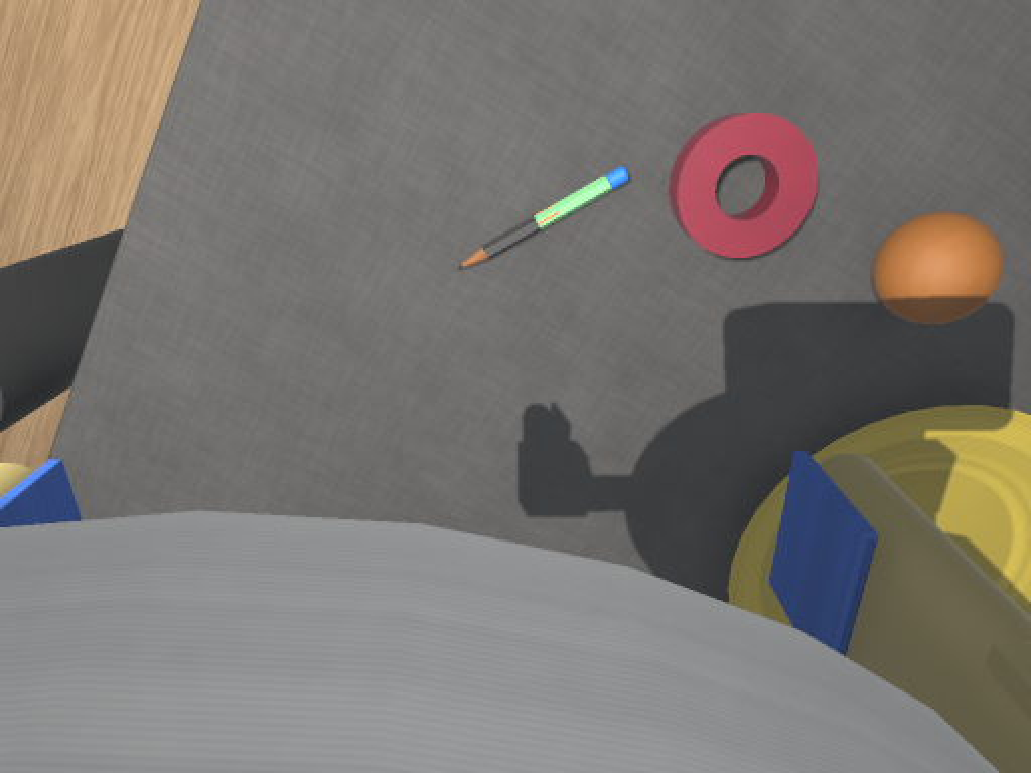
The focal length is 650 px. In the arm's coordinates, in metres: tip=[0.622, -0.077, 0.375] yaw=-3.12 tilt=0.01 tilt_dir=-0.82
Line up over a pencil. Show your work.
Pencil: at (548, 216)
Going straight down, the gripper lands at: (490, 212)
Error right in the image ≈ 0.031 m
Error up in the image ≈ -0.001 m
Image right, in the arm's axes = (cos(yaw), sin(yaw)) = (cos(-3.12), sin(-3.12)) = (-1.000, -0.022)
Image up, in the arm's axes = (-sin(yaw), cos(yaw)) = (0.022, -1.000)
Move = error right × image right + error up × image up = 0.031 × (-1.000, -0.022) + (-0.001) × (0.022, -1.000) = (-0.031, 0.000) m
Goal = tip + move = (0.622, -0.077) + (-0.031, 0.000) = (0.591, -0.077) m
Length of the move = √((-0.031)² + 0.000²) = 0.031 m
Lined up before the move (within 0.02 m)? 0.031 ≥ 0.02, so no
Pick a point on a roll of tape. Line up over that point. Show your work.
Roll of tape: at (776, 198)
Going straight down, the gripper lands at: (490, 212)
Error right in the image ≈ 0.145 m
Error up in the image ≈ 0.010 m
Image right, in the arm's axes = (cos(yaw), sin(yaw)) = (cos(-3.12), sin(-3.12)) = (-1.000, -0.022)
Image up, in the arm's axes = (-sin(yaw), cos(yaw)) = (0.022, -1.000)
Move = error right × image right + error up × image up = 0.145 × (-1.000, -0.022) + 0.010 × (0.022, -1.000) = (-0.145, -0.013) m
Goal = tip + move = (0.622, -0.077) + (-0.145, -0.013) = (0.477, -0.090) m
Length of the move = √((-0.145)² + (-0.013)²) = 0.146 m
Lined up before the move (within 0.02 m)? 0.146 ≥ 0.02, so no
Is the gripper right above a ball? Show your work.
Ball: at (937, 268)
Going straight down, the gripper lands at: (490, 212)
Error right in the image ≈ 0.215 m
Error up in the image ≈ -0.019 m
Image right, in the arm's axes = (cos(yaw), sin(yaw)) = (cos(-3.12), sin(-3.12)) = (-1.000, -0.022)
Image up, in the arm's axes = (-sin(yaw), cos(yaw)) = (0.022, -1.000)
Move = error right × image right + error up × image up = 0.215 × (-1.000, -0.022) + (-0.019) × (0.022, -1.000) = (-0.215, 0.014) m
Goal = tip + move = (0.622, -0.077) + (-0.215, 0.014) = (0.407, -0.063) m
Length of the move = √((-0.215)² + 0.014²) = 0.215 m
Lined up (within 0.02 m)? 0.215 ≥ 0.02, so no
